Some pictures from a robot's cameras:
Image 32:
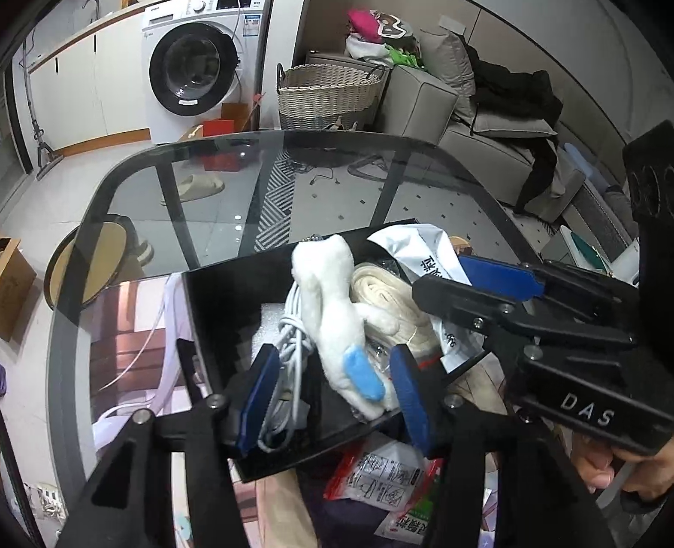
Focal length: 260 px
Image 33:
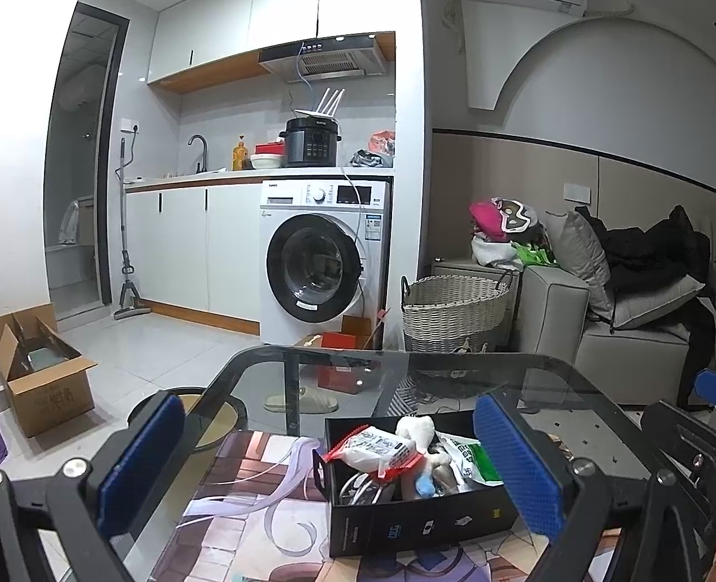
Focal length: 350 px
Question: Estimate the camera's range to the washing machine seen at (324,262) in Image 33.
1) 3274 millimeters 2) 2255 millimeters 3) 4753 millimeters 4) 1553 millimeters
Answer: 4) 1553 millimeters

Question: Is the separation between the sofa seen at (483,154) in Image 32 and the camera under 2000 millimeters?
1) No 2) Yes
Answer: 2) Yes

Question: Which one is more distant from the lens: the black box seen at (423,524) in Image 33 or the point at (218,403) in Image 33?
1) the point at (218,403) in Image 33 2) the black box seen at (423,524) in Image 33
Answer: 1) the point at (218,403) in Image 33

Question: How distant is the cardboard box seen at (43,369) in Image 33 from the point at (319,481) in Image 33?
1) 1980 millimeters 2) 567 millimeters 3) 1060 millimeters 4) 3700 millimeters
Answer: 3) 1060 millimeters

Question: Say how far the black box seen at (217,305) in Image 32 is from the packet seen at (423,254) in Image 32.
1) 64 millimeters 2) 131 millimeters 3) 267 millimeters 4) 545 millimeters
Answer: 2) 131 millimeters

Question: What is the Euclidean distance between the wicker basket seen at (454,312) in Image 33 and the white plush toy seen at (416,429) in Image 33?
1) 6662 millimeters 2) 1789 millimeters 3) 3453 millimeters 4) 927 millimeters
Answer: 4) 927 millimeters

